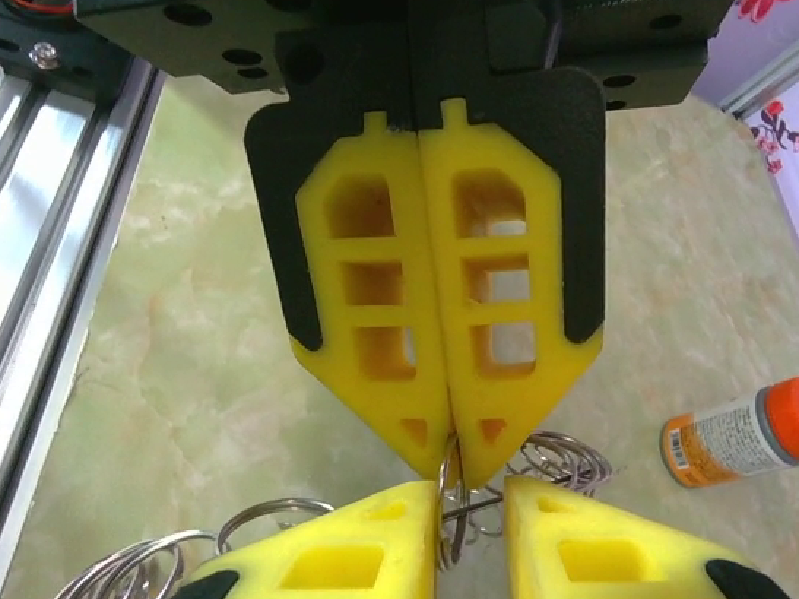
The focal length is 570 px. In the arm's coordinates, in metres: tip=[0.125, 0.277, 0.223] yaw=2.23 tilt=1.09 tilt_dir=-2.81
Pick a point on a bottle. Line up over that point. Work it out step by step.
Bottle: pixel (783, 427)
Where the gripper would land: (219, 592)
Gap right in the picture ≈ 0.295 m
Gap up in the picture ≈ 0.089 m
Picture right, in the arm's axes = (cos(yaw), sin(yaw)) = (cos(2.23), sin(2.23)) = (-0.612, 0.790)
Picture up, in the arm's axes = (-sin(yaw), cos(yaw)) = (-0.790, -0.612)
Move = gap right × picture right + gap up × picture up = 0.295 × (-0.612, 0.790) + 0.089 × (-0.790, -0.612) = (-0.251, 0.179) m
Goal = tip + move = (0.125, 0.277) + (-0.251, 0.179) = (-0.126, 0.456) m
Length of the move = √((-0.251)² + 0.179²) = 0.308 m
Lined up before moving (within 0.02 m)? 0.308 ≥ 0.02, so no
